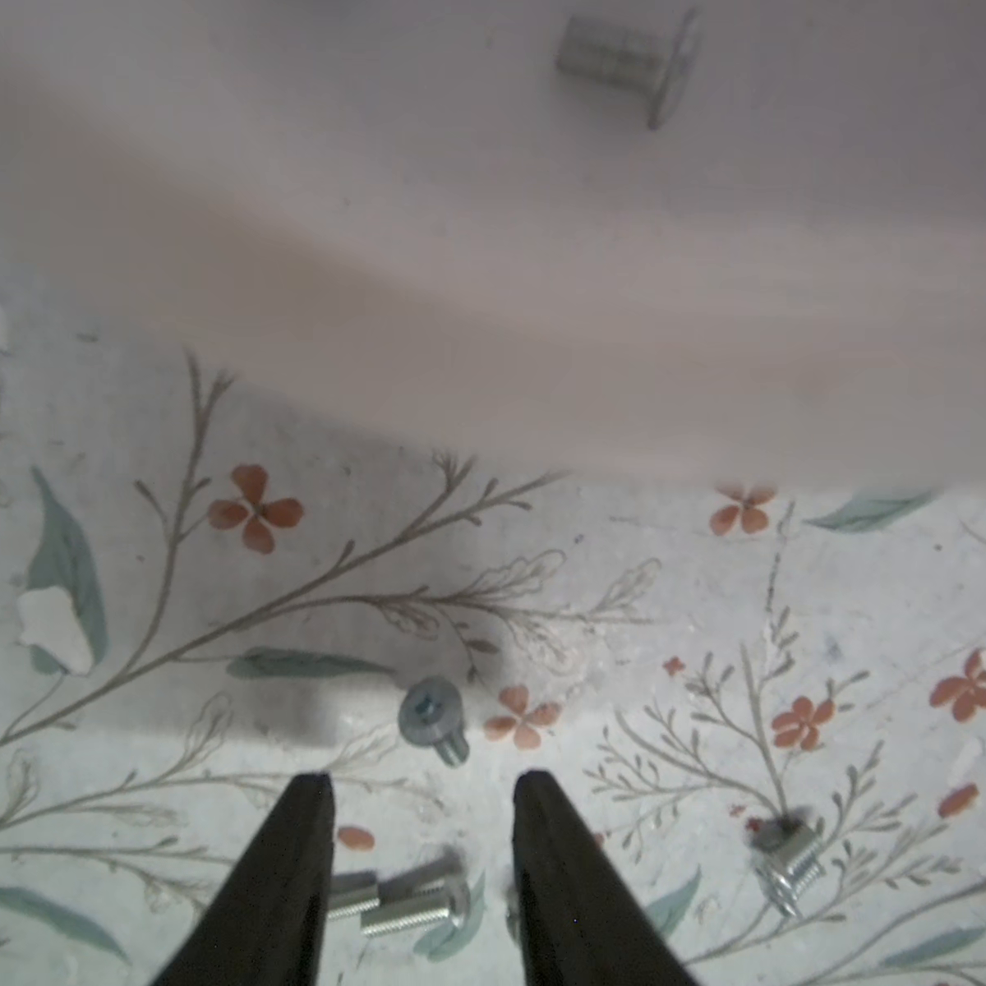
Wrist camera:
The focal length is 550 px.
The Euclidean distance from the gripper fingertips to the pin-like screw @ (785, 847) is 8.1 centimeters.
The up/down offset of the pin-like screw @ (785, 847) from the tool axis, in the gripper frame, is 2.8 centimeters down.
